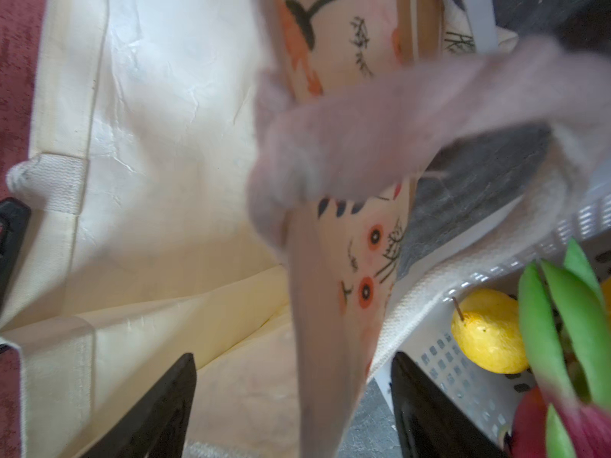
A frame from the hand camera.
Scanning the photo from left to right, which object comes up first: the yellow fruit at (486, 334) or the dragon fruit at (588, 415)?
Options: the yellow fruit | the dragon fruit
the yellow fruit
With the camera turned upside down around its lens axis, which side of the yellow fruit at (486, 334) would the dragon fruit at (588, 415) be on, right or left?
Options: left | right
left
